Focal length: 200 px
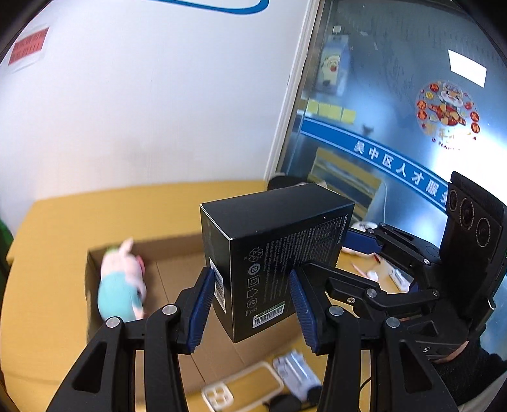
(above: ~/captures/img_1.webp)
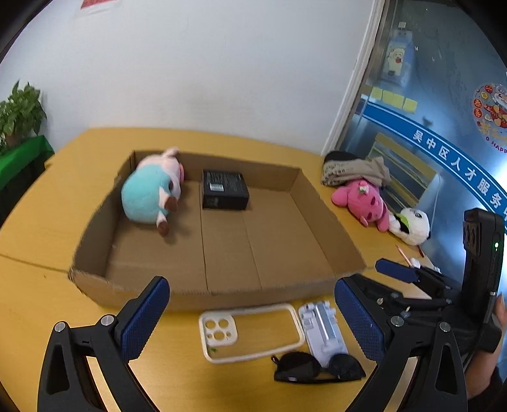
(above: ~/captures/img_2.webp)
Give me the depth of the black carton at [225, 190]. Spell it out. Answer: forty-one centimetres
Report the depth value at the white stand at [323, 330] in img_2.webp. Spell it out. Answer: twenty-four centimetres
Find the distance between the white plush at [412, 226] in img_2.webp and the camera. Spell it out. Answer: fifty-three centimetres
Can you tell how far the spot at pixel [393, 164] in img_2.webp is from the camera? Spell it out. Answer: seventy-eight centimetres
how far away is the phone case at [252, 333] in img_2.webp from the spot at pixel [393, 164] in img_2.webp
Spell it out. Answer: ninety-six centimetres
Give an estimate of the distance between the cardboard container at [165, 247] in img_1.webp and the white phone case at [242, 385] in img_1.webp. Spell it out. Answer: thirty-six centimetres
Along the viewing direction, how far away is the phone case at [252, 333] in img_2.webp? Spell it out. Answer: twenty-three centimetres
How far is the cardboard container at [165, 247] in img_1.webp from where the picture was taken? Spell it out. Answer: forty-five centimetres
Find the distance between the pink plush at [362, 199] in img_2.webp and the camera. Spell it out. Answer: fifty-five centimetres
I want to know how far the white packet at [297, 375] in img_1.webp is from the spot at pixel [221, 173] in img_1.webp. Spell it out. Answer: ninety-four centimetres
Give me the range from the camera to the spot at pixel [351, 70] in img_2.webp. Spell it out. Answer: eighty-one centimetres
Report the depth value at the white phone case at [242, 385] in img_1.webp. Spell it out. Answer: twenty-five centimetres
